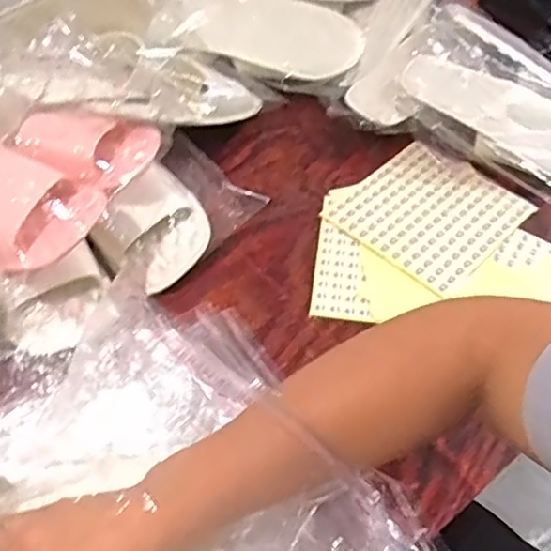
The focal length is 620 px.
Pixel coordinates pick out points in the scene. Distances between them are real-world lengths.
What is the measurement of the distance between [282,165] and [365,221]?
0.392 feet

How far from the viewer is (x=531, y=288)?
0.61 meters

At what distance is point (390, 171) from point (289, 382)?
387mm

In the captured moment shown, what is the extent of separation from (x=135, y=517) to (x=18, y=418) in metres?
0.17

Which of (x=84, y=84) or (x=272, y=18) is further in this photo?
(x=272, y=18)

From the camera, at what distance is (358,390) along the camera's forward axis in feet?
1.19

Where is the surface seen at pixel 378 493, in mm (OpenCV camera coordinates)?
(77, 162, 463)

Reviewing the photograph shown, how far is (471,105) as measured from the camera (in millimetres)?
682

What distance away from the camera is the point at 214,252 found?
0.62 metres

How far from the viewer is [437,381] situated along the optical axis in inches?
13.81

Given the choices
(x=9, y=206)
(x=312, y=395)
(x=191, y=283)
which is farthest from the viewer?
(x=191, y=283)

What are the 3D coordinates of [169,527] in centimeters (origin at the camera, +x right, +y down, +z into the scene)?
(-6.5, 15.5, 38.0)

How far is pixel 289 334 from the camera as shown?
56.8 centimetres

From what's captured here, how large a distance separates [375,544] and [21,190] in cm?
39.7

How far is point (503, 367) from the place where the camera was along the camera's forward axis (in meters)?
0.34

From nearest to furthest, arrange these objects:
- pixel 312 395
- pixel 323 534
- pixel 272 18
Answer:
pixel 312 395 → pixel 323 534 → pixel 272 18

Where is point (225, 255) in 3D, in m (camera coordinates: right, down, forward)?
(-0.050, -0.020, 0.617)

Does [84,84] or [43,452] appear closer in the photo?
[43,452]

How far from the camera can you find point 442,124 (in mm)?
676

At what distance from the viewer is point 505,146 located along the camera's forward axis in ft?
2.19

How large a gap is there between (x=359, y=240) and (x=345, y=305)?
0.08 m

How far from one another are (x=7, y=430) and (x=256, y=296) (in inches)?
9.69
